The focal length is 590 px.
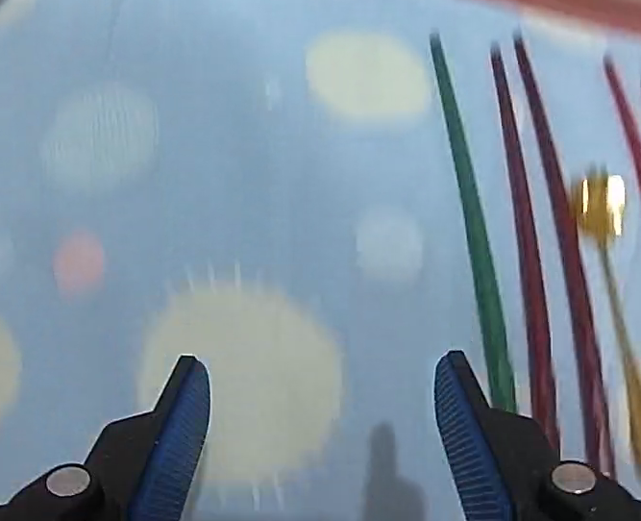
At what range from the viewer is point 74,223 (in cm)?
19.4

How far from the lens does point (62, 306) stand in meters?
0.18

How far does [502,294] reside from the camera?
195mm

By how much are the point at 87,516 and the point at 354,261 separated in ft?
0.45

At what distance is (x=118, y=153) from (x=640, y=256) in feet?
0.67

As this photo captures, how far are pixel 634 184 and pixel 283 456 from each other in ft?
0.58

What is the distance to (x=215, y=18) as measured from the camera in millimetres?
249

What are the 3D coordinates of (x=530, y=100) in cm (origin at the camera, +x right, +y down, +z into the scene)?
(9.2, -6.9, 24.0)

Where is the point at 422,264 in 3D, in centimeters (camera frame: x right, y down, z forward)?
(3.4, 0.2, 19.8)

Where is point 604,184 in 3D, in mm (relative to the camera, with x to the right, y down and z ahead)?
(108, -28, 206)

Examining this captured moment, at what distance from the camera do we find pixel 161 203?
201mm

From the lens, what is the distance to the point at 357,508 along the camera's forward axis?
0.521 ft

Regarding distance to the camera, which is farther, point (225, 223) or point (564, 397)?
point (225, 223)

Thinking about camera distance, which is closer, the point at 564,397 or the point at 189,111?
the point at 564,397

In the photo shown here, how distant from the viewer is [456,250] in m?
0.20

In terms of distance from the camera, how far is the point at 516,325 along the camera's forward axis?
19.0cm

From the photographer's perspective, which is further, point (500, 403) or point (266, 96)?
point (266, 96)

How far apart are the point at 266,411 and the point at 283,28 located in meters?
0.17

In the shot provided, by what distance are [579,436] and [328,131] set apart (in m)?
0.14

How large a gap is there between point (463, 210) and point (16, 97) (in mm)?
188

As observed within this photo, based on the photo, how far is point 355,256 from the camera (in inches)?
7.79
